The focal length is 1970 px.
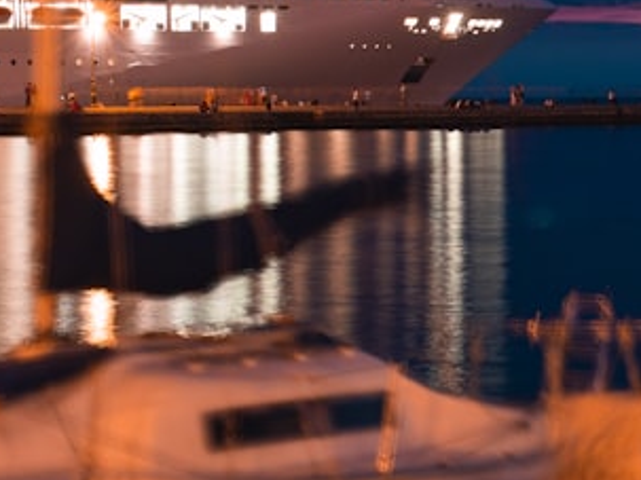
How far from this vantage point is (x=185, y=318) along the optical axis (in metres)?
26.5

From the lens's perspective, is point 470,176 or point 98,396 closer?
point 98,396

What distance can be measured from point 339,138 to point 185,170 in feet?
62.0

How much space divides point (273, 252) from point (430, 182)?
43.0 m

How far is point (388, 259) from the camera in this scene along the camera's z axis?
3598 cm

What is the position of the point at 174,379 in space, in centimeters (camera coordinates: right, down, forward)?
(-78, 76, 1086)

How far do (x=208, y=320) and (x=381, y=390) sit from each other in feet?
49.6

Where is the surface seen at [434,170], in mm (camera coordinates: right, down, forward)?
(3644, -2225, 62896)

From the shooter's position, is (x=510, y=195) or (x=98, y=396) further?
(x=510, y=195)

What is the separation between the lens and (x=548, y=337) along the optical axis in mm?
12044

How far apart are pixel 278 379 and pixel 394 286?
20.6m

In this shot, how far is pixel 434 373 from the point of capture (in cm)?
2250

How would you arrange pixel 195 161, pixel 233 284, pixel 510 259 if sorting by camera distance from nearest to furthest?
pixel 233 284, pixel 510 259, pixel 195 161

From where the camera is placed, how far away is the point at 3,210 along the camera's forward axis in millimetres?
45338

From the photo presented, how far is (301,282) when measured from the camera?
31.6 meters

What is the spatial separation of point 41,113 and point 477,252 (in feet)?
85.2

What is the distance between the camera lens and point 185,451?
1063 centimetres

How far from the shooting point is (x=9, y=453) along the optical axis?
1058 centimetres

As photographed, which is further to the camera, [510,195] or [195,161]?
[195,161]

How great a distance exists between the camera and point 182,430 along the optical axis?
1067 cm

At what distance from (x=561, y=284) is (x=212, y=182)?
22.0 meters

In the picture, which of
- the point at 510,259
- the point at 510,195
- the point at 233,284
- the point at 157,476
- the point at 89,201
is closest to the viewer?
the point at 157,476

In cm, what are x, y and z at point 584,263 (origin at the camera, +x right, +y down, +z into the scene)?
(499, 45, 3702)
